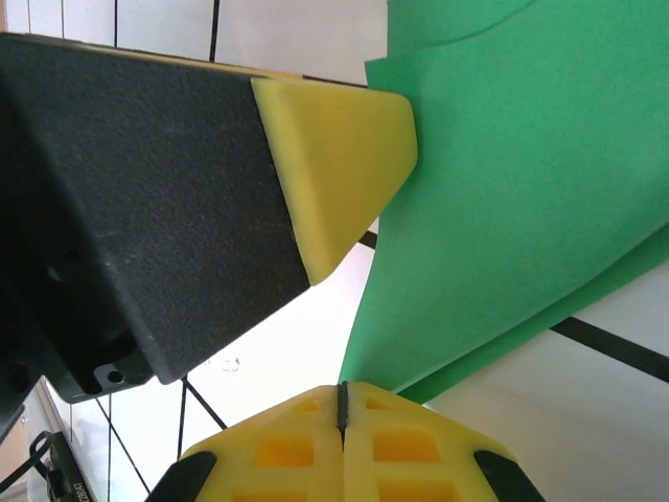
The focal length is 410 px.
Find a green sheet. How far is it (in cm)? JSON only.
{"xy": [530, 209], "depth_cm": 7.5}
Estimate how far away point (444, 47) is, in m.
0.084
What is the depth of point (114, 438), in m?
0.283
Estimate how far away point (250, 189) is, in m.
0.063
